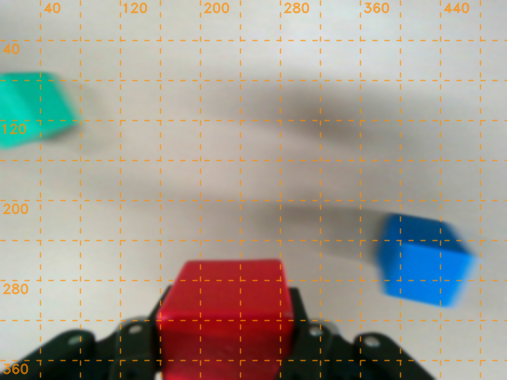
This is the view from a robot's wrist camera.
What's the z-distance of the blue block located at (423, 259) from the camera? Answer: 221 mm
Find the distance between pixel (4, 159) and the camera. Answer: 332 mm
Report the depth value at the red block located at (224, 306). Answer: 119 mm
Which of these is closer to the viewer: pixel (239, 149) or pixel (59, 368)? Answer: pixel (59, 368)
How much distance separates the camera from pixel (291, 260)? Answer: 302 mm
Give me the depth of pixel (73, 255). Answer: 367 mm
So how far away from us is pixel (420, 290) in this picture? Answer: 231 mm
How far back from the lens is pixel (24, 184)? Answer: 340 mm
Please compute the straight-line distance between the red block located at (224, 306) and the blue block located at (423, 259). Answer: 169 mm
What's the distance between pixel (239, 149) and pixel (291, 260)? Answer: 121 mm
